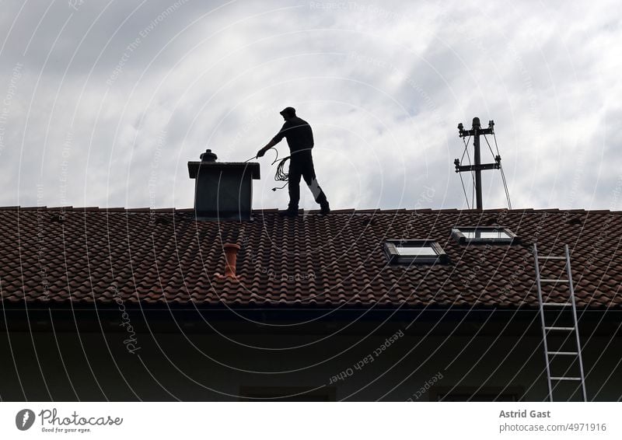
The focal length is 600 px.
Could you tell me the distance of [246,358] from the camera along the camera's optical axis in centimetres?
930

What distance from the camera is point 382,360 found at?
30.6ft

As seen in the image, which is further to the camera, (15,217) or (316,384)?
(15,217)

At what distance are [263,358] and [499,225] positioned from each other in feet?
24.4

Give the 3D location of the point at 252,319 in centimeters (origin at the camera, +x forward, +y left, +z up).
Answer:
(908, 89, -151)

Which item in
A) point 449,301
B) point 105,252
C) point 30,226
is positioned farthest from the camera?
point 30,226

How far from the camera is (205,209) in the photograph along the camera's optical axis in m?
15.3

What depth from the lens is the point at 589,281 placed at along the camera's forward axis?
32.9ft

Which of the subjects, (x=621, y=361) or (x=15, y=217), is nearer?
(x=621, y=361)

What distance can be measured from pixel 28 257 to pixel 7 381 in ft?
9.79

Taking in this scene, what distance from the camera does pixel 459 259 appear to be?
37.9 ft

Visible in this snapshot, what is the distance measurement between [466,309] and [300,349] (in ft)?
8.52

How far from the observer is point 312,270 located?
10867 mm

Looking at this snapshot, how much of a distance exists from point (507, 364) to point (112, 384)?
19.9 ft

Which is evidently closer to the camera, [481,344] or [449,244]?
[481,344]

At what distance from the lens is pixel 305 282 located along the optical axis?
10148mm

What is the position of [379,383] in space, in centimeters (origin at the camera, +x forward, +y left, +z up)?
(923, -106, -252)

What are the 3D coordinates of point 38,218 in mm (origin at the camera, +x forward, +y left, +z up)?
(15102, 6859, 49)

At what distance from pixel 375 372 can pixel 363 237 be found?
4312 mm

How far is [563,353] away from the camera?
8.00 metres

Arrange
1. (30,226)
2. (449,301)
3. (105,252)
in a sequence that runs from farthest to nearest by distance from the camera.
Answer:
(30,226) → (105,252) → (449,301)

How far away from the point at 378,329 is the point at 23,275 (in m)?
6.16

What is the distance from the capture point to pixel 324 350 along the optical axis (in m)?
9.34
